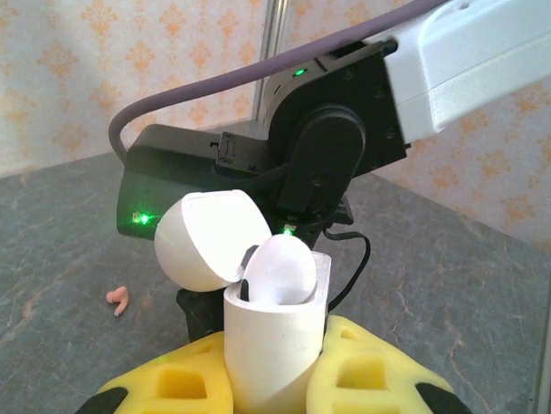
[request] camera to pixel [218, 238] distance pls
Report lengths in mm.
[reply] It's roughly 73 millimetres from the lens.
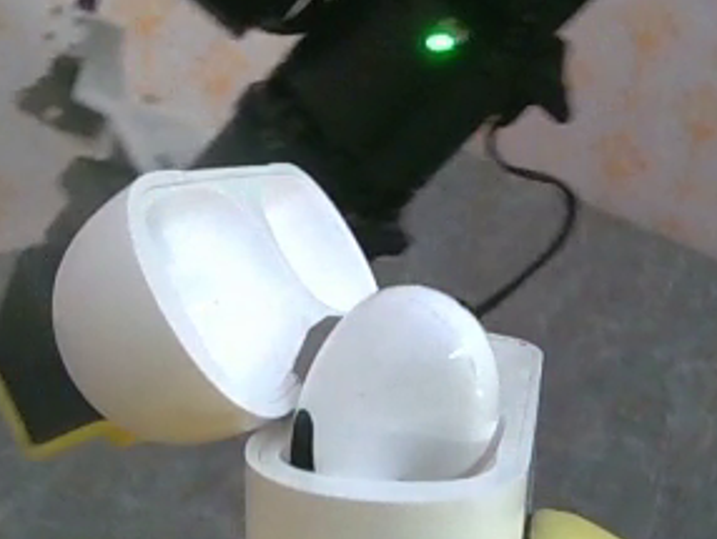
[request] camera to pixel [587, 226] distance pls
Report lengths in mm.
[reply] It's roughly 837 millimetres from the lens.
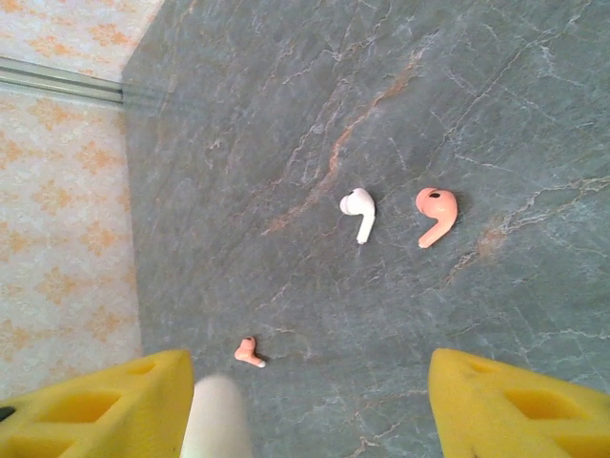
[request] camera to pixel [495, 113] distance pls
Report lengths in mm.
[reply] It's roughly 169 millimetres from the lens.
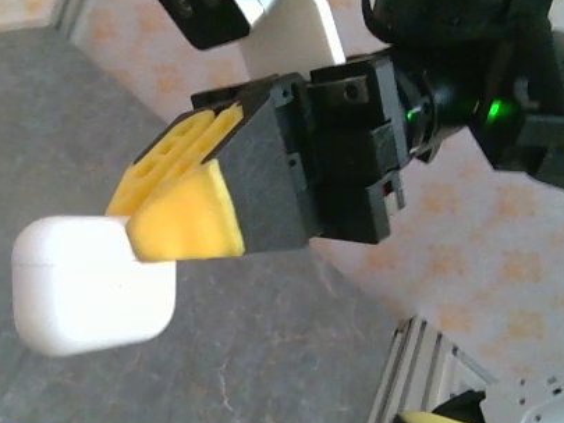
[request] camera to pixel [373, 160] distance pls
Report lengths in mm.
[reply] It's roughly 204 millimetres from the lens.
